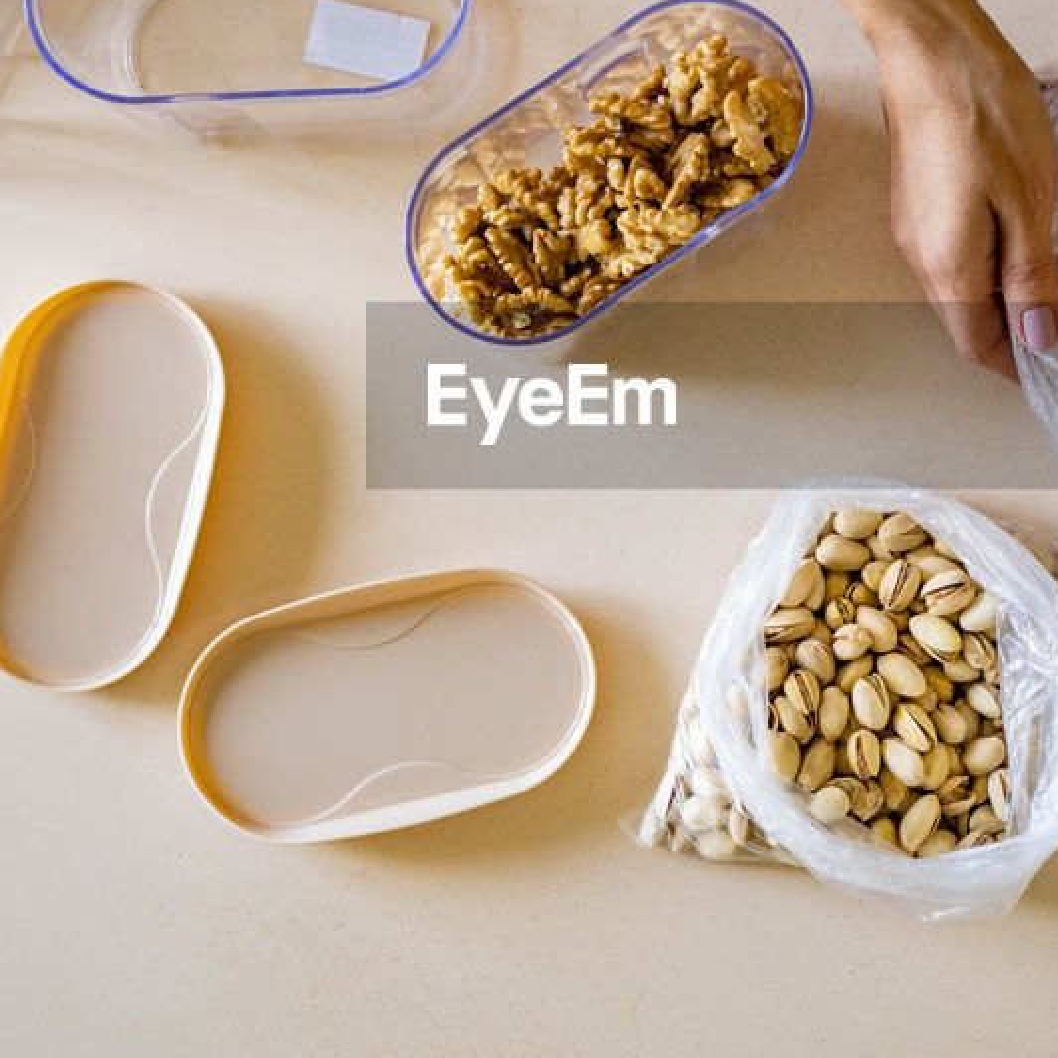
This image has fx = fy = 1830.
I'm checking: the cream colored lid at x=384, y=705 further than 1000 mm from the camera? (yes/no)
no
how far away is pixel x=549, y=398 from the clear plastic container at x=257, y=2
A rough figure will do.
approx. 182 mm
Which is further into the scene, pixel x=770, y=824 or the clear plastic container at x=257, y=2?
the clear plastic container at x=257, y=2
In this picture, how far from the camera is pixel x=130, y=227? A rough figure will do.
approx. 649 mm
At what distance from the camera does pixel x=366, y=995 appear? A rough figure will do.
approx. 612 mm
